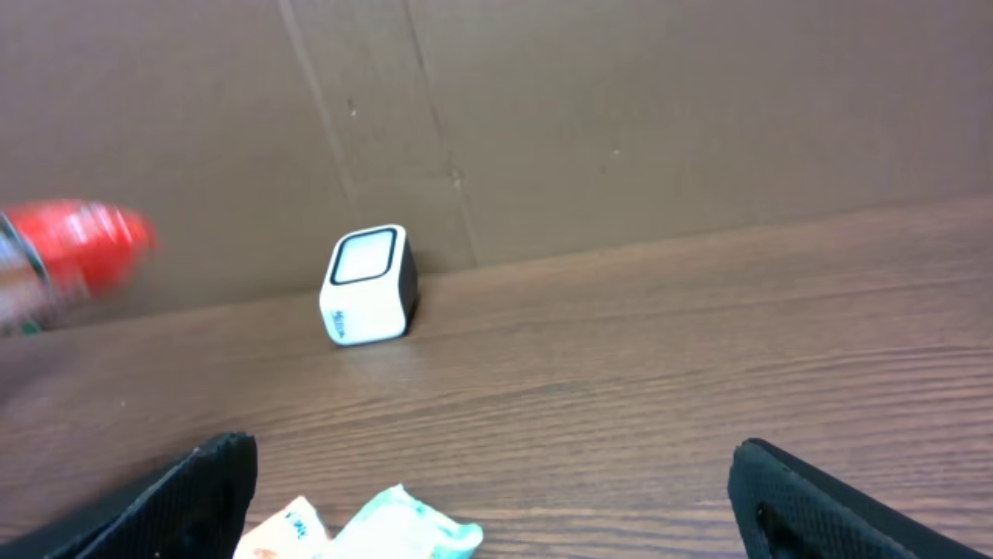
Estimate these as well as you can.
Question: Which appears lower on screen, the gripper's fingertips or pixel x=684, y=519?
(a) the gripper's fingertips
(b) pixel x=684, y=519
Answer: b

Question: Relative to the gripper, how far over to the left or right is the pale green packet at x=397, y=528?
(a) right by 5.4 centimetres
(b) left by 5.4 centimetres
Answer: b

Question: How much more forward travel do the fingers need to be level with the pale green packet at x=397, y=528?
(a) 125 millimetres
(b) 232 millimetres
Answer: a

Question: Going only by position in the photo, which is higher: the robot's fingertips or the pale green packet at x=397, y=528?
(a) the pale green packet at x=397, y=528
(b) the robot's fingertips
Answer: b

